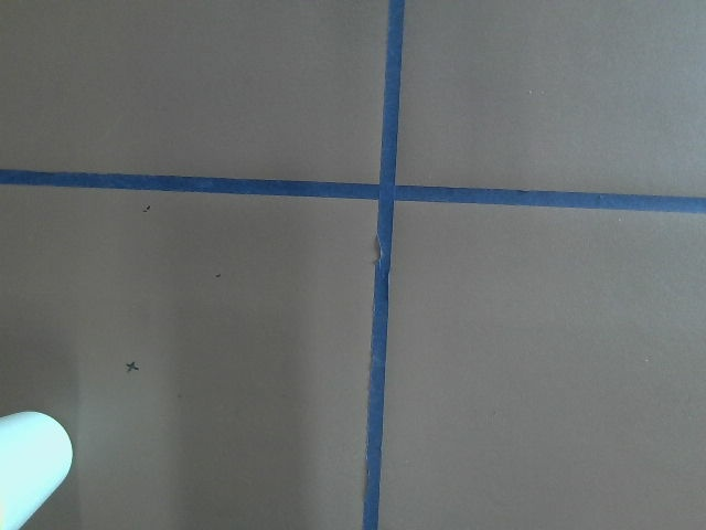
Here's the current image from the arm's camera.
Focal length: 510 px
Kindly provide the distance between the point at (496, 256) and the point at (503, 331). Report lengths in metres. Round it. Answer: 0.05 m
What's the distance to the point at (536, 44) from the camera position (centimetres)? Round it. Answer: 33 cm
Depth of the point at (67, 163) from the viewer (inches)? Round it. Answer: 13 in
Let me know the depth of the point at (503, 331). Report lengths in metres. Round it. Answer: 0.33 m
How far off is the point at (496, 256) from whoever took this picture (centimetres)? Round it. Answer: 33 cm
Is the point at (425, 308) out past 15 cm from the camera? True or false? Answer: true
